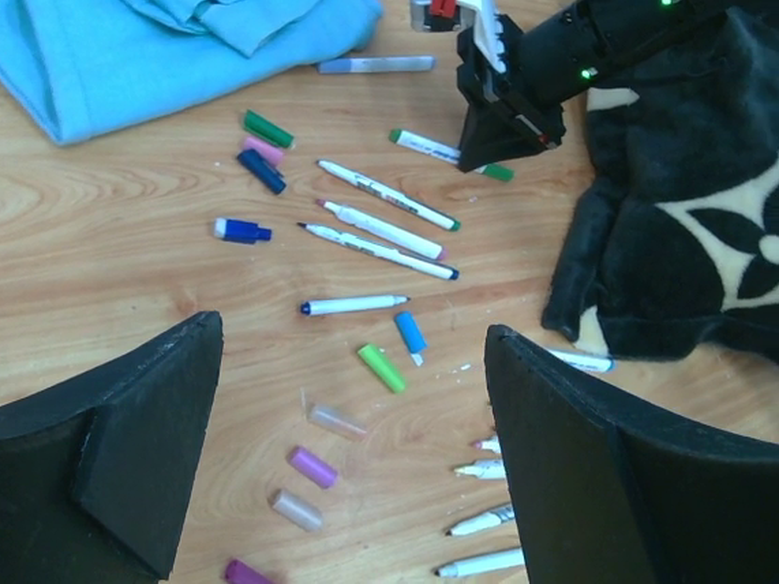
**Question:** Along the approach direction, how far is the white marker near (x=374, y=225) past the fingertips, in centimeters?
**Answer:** around 20.7 centimeters

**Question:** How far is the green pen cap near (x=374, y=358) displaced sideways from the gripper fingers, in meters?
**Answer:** right by 0.013 meters

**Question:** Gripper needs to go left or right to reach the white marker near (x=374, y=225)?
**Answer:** right

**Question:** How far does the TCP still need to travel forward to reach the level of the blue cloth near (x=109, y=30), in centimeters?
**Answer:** around 27.7 centimeters

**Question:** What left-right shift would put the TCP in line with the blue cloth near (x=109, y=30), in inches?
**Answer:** left by 7.0 inches

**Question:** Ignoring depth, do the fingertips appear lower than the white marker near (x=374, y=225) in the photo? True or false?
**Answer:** true

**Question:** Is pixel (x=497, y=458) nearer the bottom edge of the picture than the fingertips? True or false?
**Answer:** true

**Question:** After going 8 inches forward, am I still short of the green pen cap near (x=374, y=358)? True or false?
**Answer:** false

